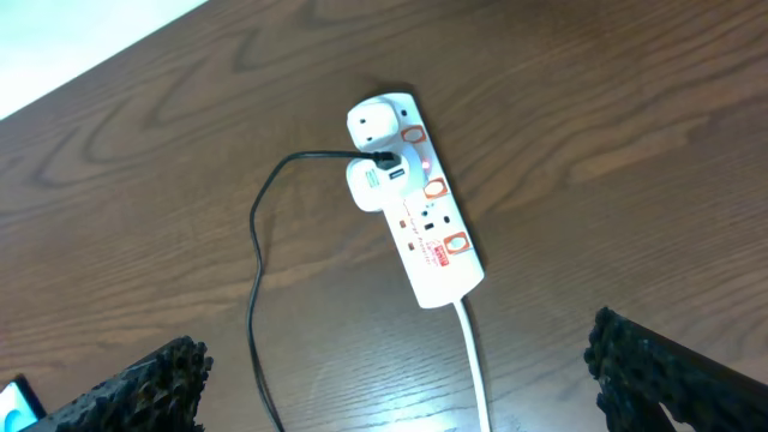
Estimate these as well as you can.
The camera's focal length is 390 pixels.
1. Tell me the sideways offset of the socket at pixel x=413, y=197 relative to the end effector.
right 29 millimeters
2. How far does the TCP still need to travel forward to reach the level of the socket at pixel x=413, y=197?
around 264 millimeters
